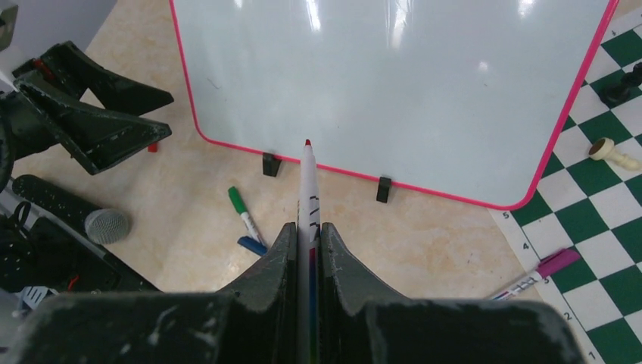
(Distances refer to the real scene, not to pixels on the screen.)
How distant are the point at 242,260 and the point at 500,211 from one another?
315 millimetres

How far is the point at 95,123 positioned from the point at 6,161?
103mm

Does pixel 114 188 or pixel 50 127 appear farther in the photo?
pixel 114 188

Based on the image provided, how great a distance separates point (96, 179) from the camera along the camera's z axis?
52.7 centimetres

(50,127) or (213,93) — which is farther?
(213,93)

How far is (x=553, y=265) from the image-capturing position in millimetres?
329

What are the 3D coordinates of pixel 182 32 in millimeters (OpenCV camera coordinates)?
(-166, -182, 389)

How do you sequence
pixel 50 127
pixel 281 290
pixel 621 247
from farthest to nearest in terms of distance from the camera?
pixel 621 247 > pixel 50 127 > pixel 281 290

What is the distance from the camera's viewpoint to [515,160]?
0.308 meters

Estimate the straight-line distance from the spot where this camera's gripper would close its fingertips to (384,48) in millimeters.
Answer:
224

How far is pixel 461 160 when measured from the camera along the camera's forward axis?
0.330 m

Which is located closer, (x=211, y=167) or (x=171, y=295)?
(x=171, y=295)

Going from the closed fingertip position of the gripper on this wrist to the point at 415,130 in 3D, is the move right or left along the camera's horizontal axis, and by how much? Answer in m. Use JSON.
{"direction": "right", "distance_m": 0.100}

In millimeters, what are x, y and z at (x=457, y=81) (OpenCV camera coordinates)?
(123, -93, 294)

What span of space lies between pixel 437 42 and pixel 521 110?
9.4cm

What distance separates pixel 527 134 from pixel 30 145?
1.591ft

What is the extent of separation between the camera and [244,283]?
79 mm

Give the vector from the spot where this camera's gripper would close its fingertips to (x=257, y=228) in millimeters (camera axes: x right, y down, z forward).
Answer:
(-80, 38, 283)

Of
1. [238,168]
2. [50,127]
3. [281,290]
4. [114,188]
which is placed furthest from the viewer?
[114,188]

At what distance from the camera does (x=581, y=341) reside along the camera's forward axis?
313 mm

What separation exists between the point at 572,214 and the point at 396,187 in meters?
0.186

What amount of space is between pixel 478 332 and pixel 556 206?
0.395 meters

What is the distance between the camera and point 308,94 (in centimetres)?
36.2

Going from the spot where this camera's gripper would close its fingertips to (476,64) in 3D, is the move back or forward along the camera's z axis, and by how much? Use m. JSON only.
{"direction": "forward", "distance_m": 0.132}

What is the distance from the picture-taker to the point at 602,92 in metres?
0.359

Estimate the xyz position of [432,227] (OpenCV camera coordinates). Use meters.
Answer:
(0.128, 0.049, 0.377)

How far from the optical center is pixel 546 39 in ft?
0.829
